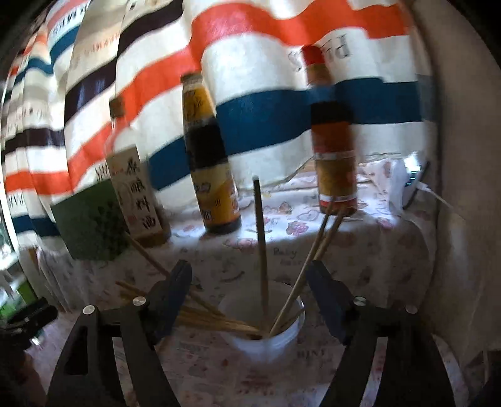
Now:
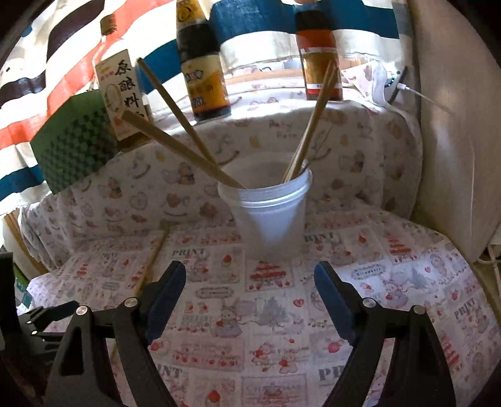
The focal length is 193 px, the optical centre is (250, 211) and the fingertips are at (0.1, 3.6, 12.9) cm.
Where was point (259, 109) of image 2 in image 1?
[267, 226]
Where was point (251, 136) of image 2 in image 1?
[255, 262]
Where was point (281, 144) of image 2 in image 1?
[284, 271]
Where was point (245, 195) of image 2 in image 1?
[236, 340]
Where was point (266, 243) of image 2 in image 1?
[256, 363]
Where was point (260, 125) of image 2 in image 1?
[264, 251]
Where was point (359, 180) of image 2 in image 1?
[364, 292]
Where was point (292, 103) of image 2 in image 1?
[303, 217]
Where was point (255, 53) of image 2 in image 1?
[263, 170]
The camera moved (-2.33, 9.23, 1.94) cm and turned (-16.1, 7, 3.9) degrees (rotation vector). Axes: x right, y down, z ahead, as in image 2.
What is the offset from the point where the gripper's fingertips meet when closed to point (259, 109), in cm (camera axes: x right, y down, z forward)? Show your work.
In image 1: (267, 226)
Lens distortion: too large to triangulate
Estimated depth ≈ 25.1 cm
Right of the camera ≈ 1.3 cm
Down from the camera ≈ -14.8 cm
From the fingertips = (right, down, depth) - fingertips = (1.3, -14.8, 25.1) - (0.1, 3.6, 12.9) = (1.2, -18.4, 12.2) cm
If I closed now, would that point be between the fingertips? no
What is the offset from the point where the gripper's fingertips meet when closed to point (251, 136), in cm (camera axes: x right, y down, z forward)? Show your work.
In image 1: (255, 262)
Lens distortion: too large to triangulate
Estimated depth ≈ 23.6 cm
Right of the camera ≈ 0.1 cm
Down from the camera ≈ -9.7 cm
From the fingertips = (right, down, depth) - fingertips = (0.1, -9.7, 23.6) - (0.1, 3.6, 12.9) = (0.0, -13.3, 10.7) cm
If I closed now, would that point be between the fingertips? no
